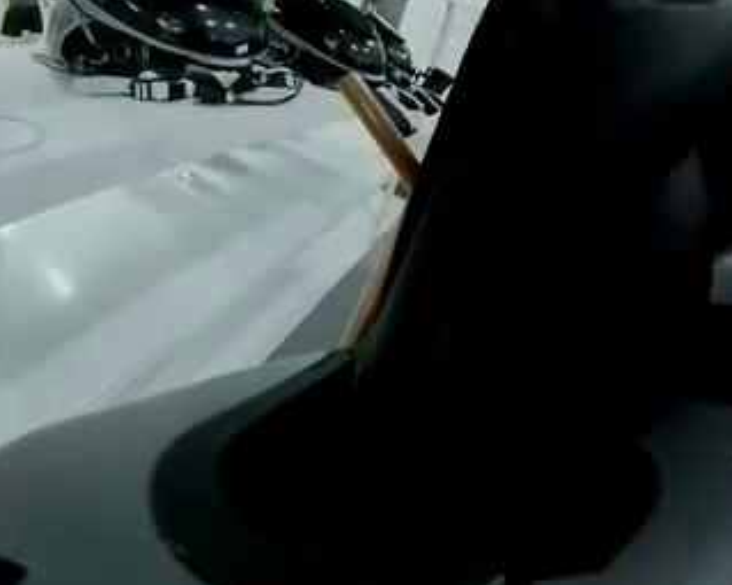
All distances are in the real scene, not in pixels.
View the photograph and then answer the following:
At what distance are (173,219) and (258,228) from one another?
0.752 ft

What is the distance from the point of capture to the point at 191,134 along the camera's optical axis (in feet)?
1.392

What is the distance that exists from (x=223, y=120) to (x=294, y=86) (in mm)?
227

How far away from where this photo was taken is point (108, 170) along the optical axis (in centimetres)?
32.5

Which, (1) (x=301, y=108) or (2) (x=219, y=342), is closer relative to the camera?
(1) (x=301, y=108)

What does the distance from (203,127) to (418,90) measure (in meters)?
0.907

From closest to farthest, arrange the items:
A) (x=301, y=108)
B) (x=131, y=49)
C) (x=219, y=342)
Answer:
(x=131, y=49), (x=301, y=108), (x=219, y=342)

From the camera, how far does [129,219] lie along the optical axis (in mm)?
798

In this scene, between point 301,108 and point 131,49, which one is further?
point 301,108

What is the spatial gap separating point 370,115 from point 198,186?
3.172ft

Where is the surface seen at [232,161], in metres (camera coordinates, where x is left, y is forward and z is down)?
(0.486, 1.142, -0.443)

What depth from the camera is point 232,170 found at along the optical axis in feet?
3.604

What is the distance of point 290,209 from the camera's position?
41.33 inches

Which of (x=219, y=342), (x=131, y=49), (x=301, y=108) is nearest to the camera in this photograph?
(x=131, y=49)

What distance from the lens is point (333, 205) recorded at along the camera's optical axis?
3.753 ft

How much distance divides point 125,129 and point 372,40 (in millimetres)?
735

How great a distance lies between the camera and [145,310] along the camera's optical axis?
659 millimetres

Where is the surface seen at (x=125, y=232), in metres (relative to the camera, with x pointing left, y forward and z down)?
(0.591, 0.766, -0.112)

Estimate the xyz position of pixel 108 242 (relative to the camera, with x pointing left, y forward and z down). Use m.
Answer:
(0.605, 0.728, -0.082)

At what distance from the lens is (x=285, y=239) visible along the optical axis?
952 millimetres

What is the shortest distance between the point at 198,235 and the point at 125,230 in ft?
0.600

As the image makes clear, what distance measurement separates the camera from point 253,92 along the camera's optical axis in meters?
0.518
